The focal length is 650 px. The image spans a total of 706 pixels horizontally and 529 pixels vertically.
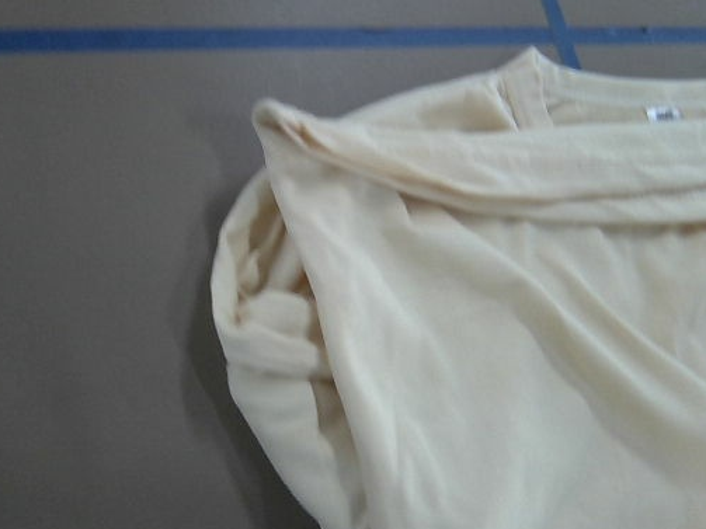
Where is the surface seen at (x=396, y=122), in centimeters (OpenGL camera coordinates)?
(1.7, 5.5, -25.5)

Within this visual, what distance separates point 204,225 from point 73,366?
0.209ft

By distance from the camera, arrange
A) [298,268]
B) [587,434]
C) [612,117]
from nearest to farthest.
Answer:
[298,268], [587,434], [612,117]

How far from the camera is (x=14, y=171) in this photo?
0.211 meters

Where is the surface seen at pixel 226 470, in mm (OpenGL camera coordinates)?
(-40, -66, -205)

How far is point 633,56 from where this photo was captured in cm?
32.3

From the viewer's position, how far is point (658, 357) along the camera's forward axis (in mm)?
260

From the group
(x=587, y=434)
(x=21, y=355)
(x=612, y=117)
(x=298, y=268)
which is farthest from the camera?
(x=612, y=117)

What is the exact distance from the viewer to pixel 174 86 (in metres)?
0.239

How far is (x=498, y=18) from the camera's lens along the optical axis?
30.2 centimetres

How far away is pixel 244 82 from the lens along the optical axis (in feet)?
0.815

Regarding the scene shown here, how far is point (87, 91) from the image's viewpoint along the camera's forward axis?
22.7 cm

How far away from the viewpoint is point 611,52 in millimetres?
319

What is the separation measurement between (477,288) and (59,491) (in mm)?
157

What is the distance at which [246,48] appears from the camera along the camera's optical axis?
0.253 m

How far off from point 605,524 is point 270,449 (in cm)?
12.6

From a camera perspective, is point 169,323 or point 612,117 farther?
point 612,117

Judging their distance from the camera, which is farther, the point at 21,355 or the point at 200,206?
the point at 200,206

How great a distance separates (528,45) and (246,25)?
0.427 feet

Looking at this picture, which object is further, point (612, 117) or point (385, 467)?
point (612, 117)

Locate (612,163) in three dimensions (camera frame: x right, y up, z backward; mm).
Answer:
(112, 44, -290)

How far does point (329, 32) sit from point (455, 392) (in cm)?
15.2

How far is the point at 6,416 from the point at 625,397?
0.707 ft
